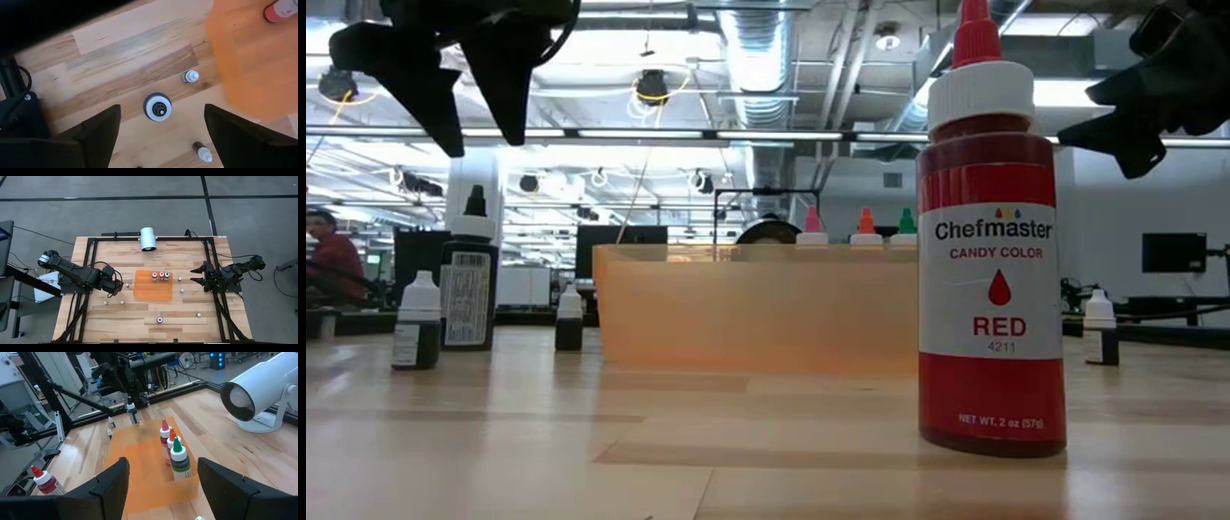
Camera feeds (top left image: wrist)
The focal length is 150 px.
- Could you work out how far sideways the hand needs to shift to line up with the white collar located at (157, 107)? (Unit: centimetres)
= left: 0.2
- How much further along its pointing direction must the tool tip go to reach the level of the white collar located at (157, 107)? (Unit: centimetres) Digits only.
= 4.7
